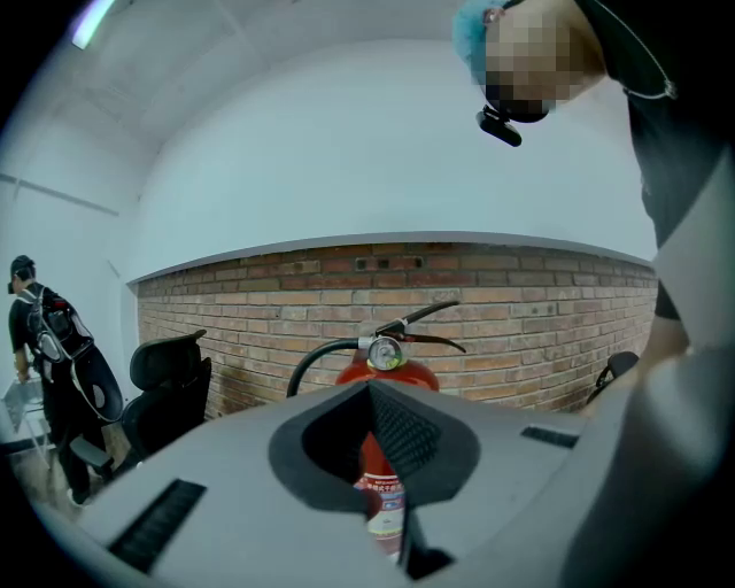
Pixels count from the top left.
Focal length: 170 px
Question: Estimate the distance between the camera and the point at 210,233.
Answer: approx. 54.6 cm

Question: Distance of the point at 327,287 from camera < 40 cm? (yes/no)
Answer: no

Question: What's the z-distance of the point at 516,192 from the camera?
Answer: approx. 38.7 cm

